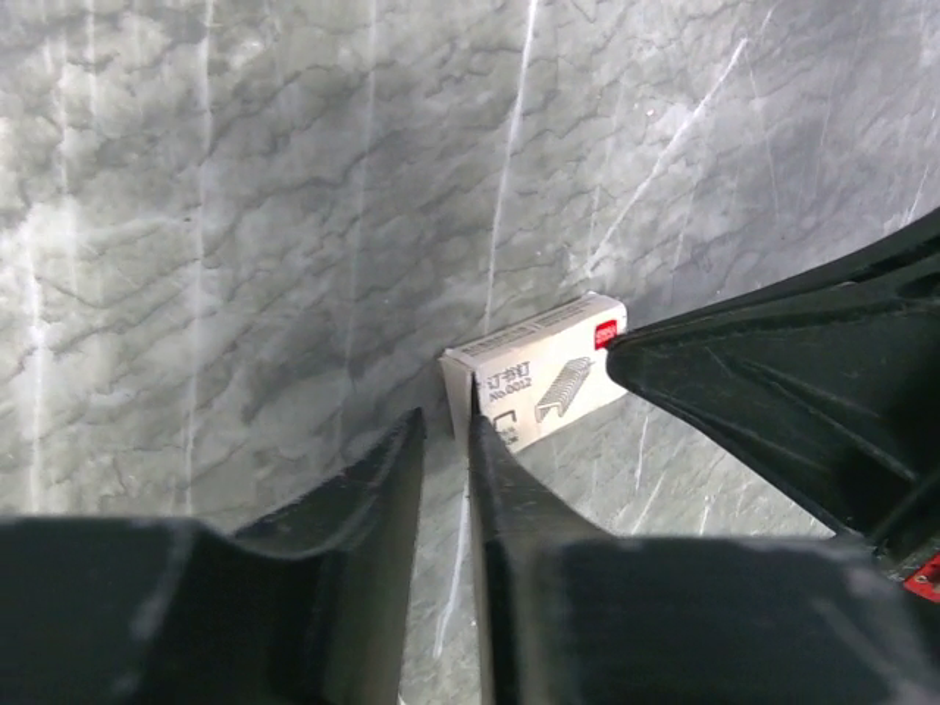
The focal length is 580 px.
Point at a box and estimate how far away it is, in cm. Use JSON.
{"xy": [539, 370], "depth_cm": 15.8}
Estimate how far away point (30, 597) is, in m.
0.032
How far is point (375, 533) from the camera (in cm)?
7.6
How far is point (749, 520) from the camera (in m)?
0.271
